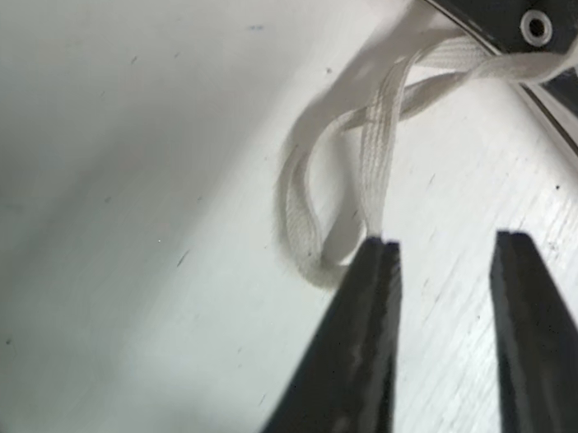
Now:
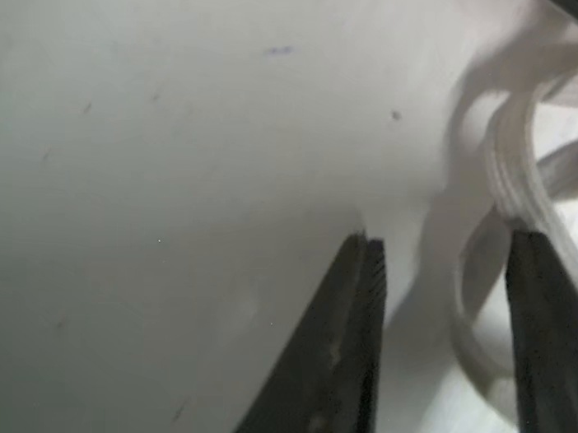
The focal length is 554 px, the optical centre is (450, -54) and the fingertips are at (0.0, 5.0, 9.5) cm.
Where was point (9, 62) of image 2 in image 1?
[85, 30]
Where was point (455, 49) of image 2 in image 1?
[365, 28]
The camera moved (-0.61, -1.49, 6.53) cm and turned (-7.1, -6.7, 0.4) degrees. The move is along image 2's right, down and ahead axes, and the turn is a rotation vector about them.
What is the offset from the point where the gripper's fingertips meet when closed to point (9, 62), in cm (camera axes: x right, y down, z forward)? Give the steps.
In image 1: (85, 30)
Lens distortion: small
Corrected for the turn = (85, 30) rotated by (7.1, 6.7, -0.4) degrees = (175, -40)
Parallax in x = 175 − 9 = 166 px
Pixels from centre = 175 − 450 = -275 px
Depth = (focal length × move right − pixels from centre × move ahead) ÷ parallax = (554 × (-0.61) − (-275) × 6.53) ÷ 166 = (-337.94 − (-1795.75)) ÷ 166 = 1457.81 ÷ 166 = 8.8 cm
Right of the camera = (x − centre x) × depth ÷ focal length = (9 − 450) × 8.8 ÷ 554 = -7.0 cm
Down from the camera = (y − centre y) × depth ÷ focal length = (62 − (-54)) × 8.8 ÷ 554 = 1.8 cm
Offset = (right, down, depth) − fingertips = (-7.0, 1.8, 8.8) − (0.0, 5.0, 9.5) = (-7.0, -3.2, -0.7) cm
Would closing now pinch that exact spot? no
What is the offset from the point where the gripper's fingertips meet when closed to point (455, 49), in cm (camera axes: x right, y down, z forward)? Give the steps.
In image 1: (365, 28)
Lens distortion: small
Corrected for the turn = (365, 28) rotated by (7.1, 6.7, -0.4) degrees = (431, -41)
Parallax in y = -41 − 49 = -90 px
Pixels from centre = -41 − (-54) = 13 px
Depth = (focal length × move down − pixels from centre × move ahead) ÷ parallax = (554 × (-1.49) − 13 × 6.53) ÷ (-90) = (-825.46 − 84.89) ÷ (-90) = -910.35 ÷ (-90) = 10.1 cm
Right of the camera = (x − centre x) × depth ÷ focal length = (455 − 450) × 10.1 ÷ 554 = 0.1 cm
Down from the camera = (y − centre y) × depth ÷ focal length = (49 − (-54)) × 10.1 ÷ 554 = 1.9 cm
Offset = (right, down, depth) − fingertips = (0.1, 1.9, 10.1) − (0.0, 5.0, 9.5) = (0.1, -3.1, 0.6) cm
Would closing now pinch that exact spot? no
